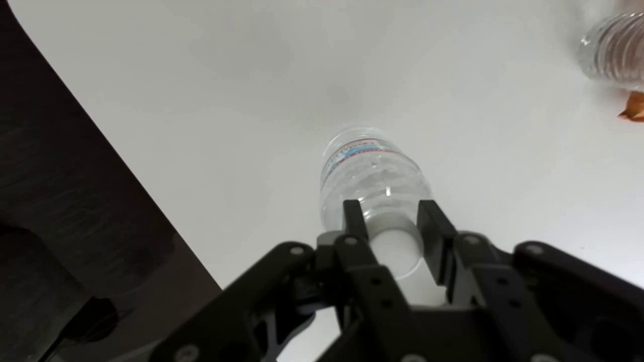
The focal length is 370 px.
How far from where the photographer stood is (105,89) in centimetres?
37.2

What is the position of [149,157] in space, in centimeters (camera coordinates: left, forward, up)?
(19.0, 40.0, 2.8)

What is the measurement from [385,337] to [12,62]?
93.1cm

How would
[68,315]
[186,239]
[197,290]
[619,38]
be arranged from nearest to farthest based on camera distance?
[619,38] → [186,239] → [68,315] → [197,290]

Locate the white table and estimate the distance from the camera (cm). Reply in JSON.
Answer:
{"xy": [226, 100], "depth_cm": 37.6}

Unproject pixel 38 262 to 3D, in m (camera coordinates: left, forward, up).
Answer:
(0.621, 0.800, -0.171)

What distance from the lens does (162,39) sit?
1.156 feet

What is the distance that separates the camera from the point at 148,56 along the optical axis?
35.9 cm

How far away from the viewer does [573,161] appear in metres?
0.397

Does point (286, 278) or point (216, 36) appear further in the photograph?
point (216, 36)

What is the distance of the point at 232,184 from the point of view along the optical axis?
16.22 inches

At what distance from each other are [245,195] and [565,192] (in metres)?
0.358

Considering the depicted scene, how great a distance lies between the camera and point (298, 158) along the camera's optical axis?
1.311 ft

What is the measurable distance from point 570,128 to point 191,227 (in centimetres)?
42.9

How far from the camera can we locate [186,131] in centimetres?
38.8

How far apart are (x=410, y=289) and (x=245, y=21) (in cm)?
36.4

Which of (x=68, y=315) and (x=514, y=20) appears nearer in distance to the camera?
(x=514, y=20)

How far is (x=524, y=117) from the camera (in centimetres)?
37.9
